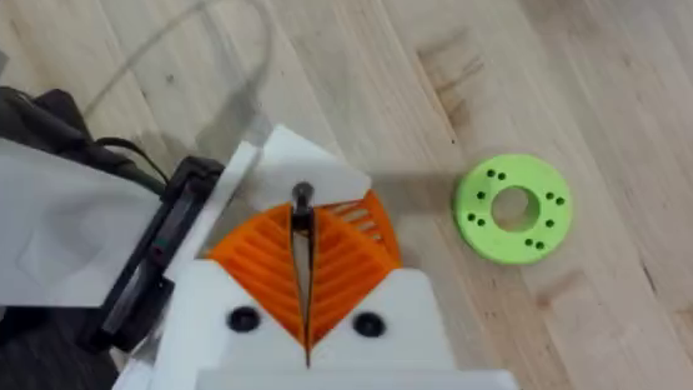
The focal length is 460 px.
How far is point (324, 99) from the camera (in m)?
0.389
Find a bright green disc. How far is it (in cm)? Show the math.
Pixel: (520, 245)
Edges: (455, 208), (571, 208)
Size in the image = 571 - 455 = 116 px
Real size ≈ 8.9 cm
Distance = focal length · real size / size in the image = 460 · 8.9 / 116 = 35.3 cm
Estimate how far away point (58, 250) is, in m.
0.175
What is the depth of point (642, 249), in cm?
37.4
